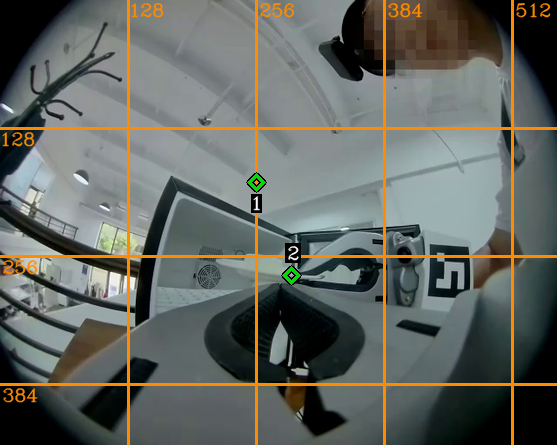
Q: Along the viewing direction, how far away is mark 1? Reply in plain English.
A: Measured from the camera, mark 1 is 12.6 feet away.
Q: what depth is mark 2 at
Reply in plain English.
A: The z-distance from the camera to mark 2 is 0.5 feet.
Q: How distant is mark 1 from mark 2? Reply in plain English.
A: Going straight from mark 2 to mark 1 covers 13.1 feet.
